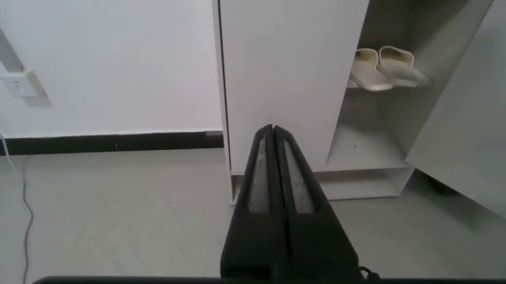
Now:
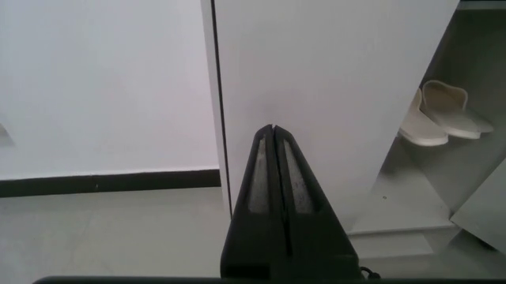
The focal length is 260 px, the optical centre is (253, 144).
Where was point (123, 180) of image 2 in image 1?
[140, 139]
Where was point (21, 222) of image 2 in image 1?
[55, 173]
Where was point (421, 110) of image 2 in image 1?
[377, 68]
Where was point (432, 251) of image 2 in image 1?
[393, 192]
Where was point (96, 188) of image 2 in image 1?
[116, 147]
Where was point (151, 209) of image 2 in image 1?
[163, 163]
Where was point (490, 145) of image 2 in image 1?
[429, 95]
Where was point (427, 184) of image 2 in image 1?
[390, 137]
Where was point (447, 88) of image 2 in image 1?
[398, 53]
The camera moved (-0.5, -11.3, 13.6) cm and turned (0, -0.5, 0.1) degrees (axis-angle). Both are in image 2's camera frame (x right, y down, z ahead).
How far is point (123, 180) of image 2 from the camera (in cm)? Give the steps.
Same point in image 1: (140, 139)
Lens distortion: small
Without the rotation = (140, 139) rotated by (0, 0.5, -0.1) degrees = (143, 139)
Shift in y = 139 - 180 = -41 px
Pixels from centre = 139 - 144 = -5 px
Depth = (focal length * move down - pixels from centre * move ahead) / shift = (260 * (-11.3) - (-5) * 13.6) / (-41) = (-2938 - (-68)) / (-41) = -2870 / (-41) = 70.0 cm
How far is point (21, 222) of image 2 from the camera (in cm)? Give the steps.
Same point in image 1: (55, 173)
Lens distortion: small
Without the rotation = (55, 173) rotated by (0, 0.5, -0.1) degrees = (59, 173)
Shift in y = 173 - 222 = -49 px
Pixels from centre = 173 - 144 = 29 px
Depth = (focal length * move down - pixels from centre * move ahead) / shift = (260 * (-11.3) - 29 * 13.6) / (-49) = (-2938 - 394.4) / (-49) = -3332.4 / (-49) = 68.0 cm
